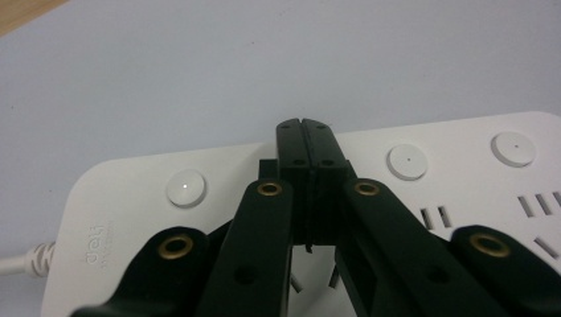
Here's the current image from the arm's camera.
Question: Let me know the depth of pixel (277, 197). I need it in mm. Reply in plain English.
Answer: From the lens, pixel (277, 197) is about 72 mm away.

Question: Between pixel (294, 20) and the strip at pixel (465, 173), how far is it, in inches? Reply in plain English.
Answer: From the strip at pixel (465, 173) to pixel (294, 20) it is 5.9 in.

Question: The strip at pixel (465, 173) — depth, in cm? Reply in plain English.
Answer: The strip at pixel (465, 173) appears at a camera distance of 11.0 cm.

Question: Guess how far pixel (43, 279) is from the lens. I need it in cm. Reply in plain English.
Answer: Relative to the camera, pixel (43, 279) sits at a depth of 12.5 cm.

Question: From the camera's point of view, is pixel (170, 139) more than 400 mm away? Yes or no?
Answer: no

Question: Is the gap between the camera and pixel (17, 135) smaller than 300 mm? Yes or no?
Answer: yes

